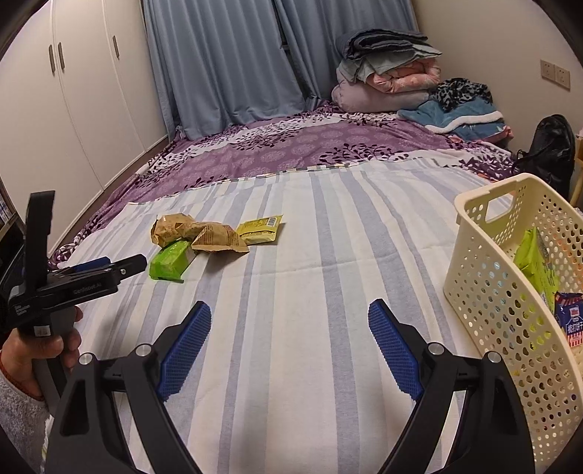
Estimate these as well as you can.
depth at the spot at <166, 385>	59 millimeters
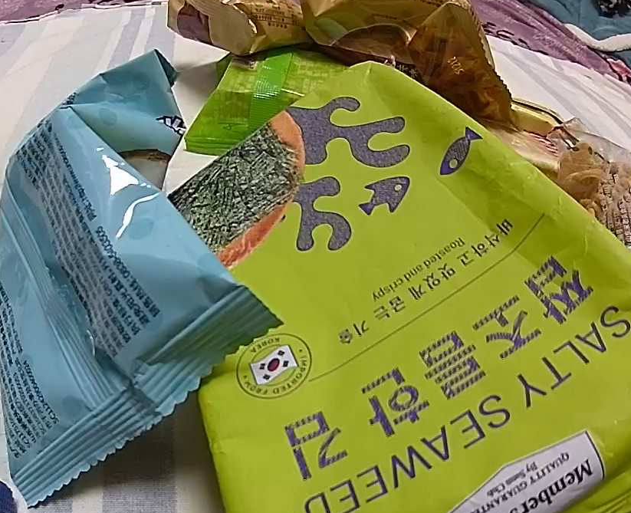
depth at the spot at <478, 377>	76 millimeters
